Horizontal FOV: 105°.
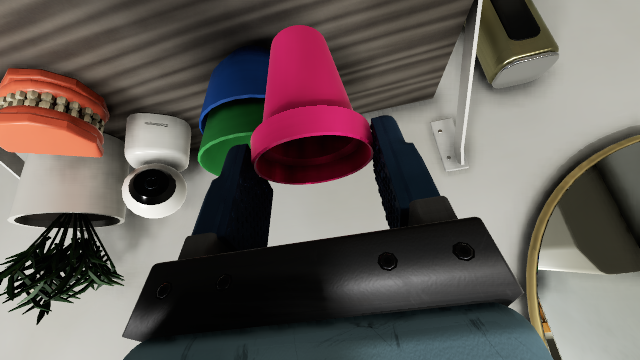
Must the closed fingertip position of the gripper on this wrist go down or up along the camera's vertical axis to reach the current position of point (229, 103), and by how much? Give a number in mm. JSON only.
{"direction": "up", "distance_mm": 56}

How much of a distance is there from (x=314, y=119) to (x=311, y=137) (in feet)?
0.186

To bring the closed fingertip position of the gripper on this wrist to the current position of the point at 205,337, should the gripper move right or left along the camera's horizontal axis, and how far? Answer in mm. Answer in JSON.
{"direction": "left", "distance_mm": 25}

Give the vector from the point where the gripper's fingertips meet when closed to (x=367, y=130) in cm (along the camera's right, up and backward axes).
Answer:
(2.3, 1.1, 2.2)

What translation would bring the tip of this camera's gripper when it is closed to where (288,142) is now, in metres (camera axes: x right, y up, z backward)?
(-0.016, 0.011, -0.015)

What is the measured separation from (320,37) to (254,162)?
0.078 metres

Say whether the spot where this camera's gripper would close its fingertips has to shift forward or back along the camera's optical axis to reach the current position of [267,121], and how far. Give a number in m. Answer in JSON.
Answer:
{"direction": "back", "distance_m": 0.030}

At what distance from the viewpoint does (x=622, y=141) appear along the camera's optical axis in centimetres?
32.2

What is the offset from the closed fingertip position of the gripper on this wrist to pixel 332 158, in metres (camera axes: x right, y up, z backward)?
(0.010, 0.002, -0.019)

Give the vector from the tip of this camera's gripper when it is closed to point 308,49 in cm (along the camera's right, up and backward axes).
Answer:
(-0.3, 5.3, 1.0)

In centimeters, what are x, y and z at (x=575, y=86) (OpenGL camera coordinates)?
(38.2, 14.0, -36.8)

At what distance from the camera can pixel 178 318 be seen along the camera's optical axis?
0.062m

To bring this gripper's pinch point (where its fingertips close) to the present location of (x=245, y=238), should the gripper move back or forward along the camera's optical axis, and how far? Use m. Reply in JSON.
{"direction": "back", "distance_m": 0.031}

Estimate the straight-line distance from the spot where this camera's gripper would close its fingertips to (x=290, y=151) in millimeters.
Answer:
22

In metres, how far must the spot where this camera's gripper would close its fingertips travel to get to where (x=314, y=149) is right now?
0.021

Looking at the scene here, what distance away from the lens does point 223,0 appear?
0.215 meters

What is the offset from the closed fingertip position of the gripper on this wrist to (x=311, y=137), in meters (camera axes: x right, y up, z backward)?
(-0.003, 0.015, -0.021)

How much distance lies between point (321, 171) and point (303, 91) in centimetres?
5.6

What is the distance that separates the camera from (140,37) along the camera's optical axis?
237 mm

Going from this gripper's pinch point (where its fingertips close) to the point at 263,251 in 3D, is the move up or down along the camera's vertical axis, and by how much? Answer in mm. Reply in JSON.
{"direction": "down", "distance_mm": 31}
